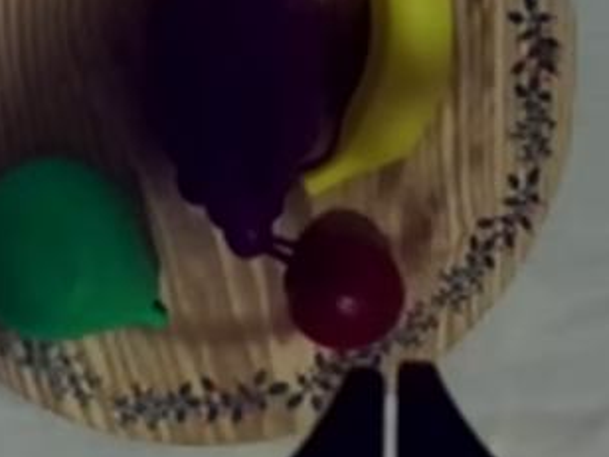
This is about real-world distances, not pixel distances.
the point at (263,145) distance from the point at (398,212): 88 millimetres
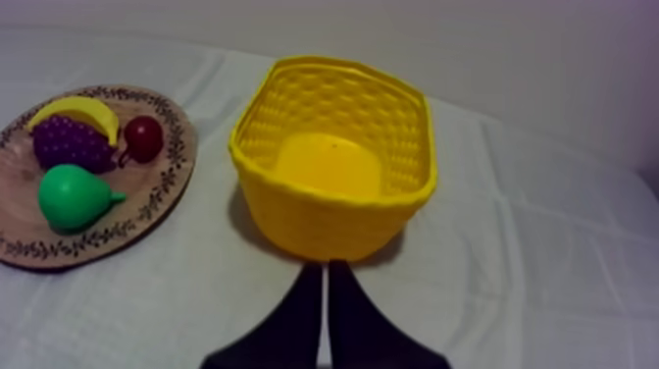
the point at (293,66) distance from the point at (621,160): 697 millimetres
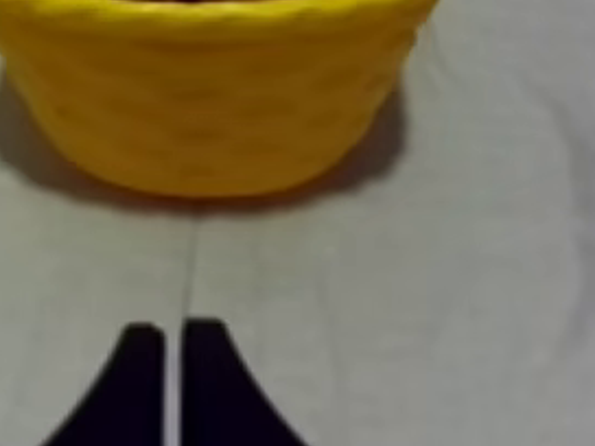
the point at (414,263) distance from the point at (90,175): 134 millimetres
